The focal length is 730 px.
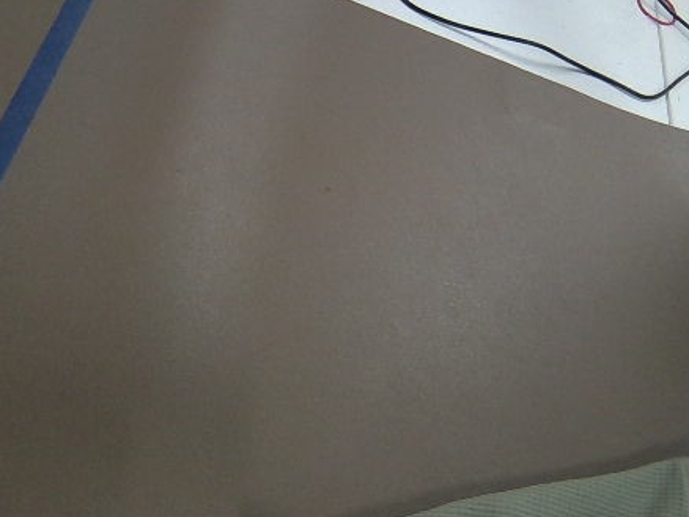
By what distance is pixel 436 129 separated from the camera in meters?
0.340

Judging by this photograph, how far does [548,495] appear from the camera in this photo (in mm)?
269

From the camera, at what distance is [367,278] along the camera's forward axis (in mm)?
288

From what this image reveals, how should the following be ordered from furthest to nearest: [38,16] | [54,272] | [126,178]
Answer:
[38,16], [126,178], [54,272]

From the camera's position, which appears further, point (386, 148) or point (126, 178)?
point (386, 148)

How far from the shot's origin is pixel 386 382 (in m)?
0.269

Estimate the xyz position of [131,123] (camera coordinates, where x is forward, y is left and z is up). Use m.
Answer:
(0.284, 0.083, 0.053)

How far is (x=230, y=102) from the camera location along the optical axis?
306 mm

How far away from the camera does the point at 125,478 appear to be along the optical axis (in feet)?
0.733

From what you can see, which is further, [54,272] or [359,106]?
[359,106]

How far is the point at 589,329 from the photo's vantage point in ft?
1.033

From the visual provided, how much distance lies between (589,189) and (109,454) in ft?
0.822

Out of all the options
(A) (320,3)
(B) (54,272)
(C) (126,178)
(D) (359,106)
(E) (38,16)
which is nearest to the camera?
(B) (54,272)

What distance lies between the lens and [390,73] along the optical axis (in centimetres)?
34.7

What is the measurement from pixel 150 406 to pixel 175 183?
8.7 centimetres

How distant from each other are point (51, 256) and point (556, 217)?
0.718ft

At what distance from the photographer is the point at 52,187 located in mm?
260

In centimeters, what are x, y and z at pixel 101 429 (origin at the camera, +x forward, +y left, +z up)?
(22.8, 7.6, -5.3)

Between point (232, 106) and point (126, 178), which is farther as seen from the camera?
point (232, 106)

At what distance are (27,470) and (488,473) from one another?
0.155m

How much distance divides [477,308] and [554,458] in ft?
0.210

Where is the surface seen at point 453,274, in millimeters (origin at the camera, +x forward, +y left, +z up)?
(304, -45, -7)

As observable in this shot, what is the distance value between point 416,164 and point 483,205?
3.6 centimetres
